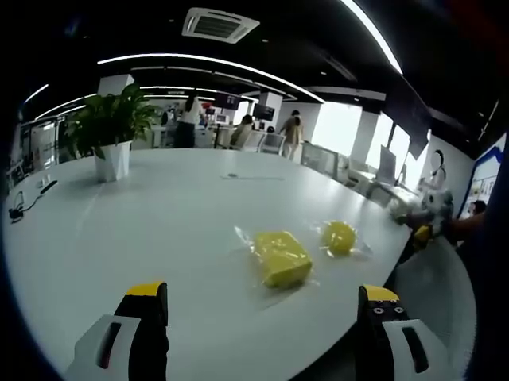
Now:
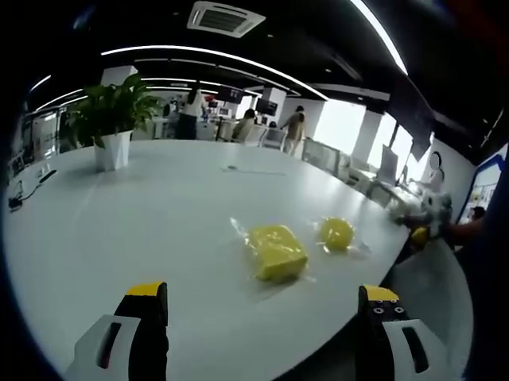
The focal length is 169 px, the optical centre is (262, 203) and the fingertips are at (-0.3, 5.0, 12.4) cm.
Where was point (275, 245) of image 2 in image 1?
[279, 252]
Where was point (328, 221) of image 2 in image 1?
[331, 226]
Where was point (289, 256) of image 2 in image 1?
[294, 262]
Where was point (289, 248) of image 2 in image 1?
[294, 254]
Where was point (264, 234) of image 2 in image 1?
[268, 241]
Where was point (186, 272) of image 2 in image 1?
[191, 281]
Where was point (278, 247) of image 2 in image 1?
[283, 253]
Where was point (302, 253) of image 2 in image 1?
[307, 258]
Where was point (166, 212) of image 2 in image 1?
[169, 221]
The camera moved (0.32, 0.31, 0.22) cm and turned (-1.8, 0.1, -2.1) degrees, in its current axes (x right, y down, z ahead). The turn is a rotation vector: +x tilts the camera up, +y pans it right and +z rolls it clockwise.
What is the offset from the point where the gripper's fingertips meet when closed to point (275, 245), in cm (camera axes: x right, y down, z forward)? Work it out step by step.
In image 1: (279, 252)
Lens distortion: small
With the camera's turn undone = (279, 252) rotated by (1.8, -0.1, 2.1) degrees = (277, 247)
Shift in x = 277 - 275 = 2 px, too small to triangulate
Depth ≈ 24.9 cm
Right of the camera = (x - centre x) * depth / focal length = (275 - 262) * 24.9 / 169 = 1.9 cm
Down from the camera = (y - centre y) * depth / focal length = (245 - 203) * 24.9 / 169 = 6.2 cm
From the fingertips = (right, down, depth) - fingertips = (1.9, 6.2, 24.9) - (-0.3, 5.0, 12.4) = (2.2, 1.2, 12.5) cm
Would closing now pinch that exact spot? no
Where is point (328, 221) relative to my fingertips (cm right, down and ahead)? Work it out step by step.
In image 1: (331, 226)
Lens distortion: small
With the camera's turn undone = (331, 226) rotated by (1.8, -0.1, 2.1) degrees = (330, 223)
Shift in x = 330 - 328 = 2 px, too small to triangulate
Depth ≈ 34.5 cm
Right of the camera ≈ 14.4 cm
Down from the camera ≈ 4.0 cm
From the fingertips = (right, down, depth) - fingertips = (14.4, 4.0, 34.5) - (-0.3, 5.0, 12.4) = (14.7, -1.0, 22.1) cm
Would closing now pinch that exact spot? no
